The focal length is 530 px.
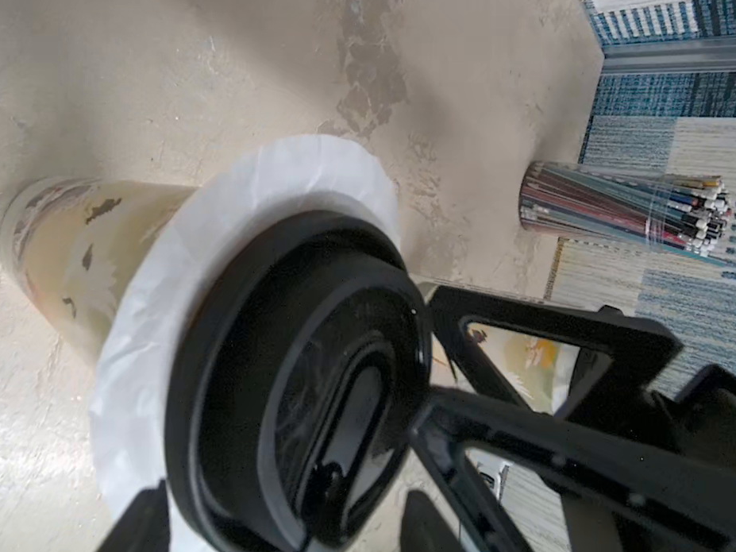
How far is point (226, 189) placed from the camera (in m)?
0.120

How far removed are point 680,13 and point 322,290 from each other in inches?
32.20

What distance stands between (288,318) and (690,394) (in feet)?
0.488

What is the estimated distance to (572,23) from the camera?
2.283 ft

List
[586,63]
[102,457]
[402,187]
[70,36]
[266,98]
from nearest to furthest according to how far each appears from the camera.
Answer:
[102,457], [70,36], [266,98], [402,187], [586,63]

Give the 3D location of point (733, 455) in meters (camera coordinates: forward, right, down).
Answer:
(0.171, 0.099, 0.045)

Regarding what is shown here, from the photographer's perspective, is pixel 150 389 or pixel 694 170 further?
pixel 694 170

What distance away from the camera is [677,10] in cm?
74.2

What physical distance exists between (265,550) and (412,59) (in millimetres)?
392

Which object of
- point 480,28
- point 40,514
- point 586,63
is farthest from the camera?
point 586,63

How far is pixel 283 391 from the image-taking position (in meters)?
0.119

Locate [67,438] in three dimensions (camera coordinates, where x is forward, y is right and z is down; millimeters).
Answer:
(272, -160, 80)

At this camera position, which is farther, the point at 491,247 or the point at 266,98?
the point at 491,247

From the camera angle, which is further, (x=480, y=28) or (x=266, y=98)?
(x=480, y=28)

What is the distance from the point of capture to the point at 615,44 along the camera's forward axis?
83.9cm

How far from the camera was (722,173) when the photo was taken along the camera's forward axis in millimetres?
806

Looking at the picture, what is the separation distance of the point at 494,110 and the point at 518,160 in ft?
0.288

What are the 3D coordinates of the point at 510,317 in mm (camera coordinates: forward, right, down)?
(200, 48, 12)

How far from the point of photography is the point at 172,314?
0.115 meters

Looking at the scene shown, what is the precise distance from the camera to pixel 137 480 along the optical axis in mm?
117

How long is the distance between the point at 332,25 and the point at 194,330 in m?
0.304

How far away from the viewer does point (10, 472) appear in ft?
0.827

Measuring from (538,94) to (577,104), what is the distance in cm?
13.8
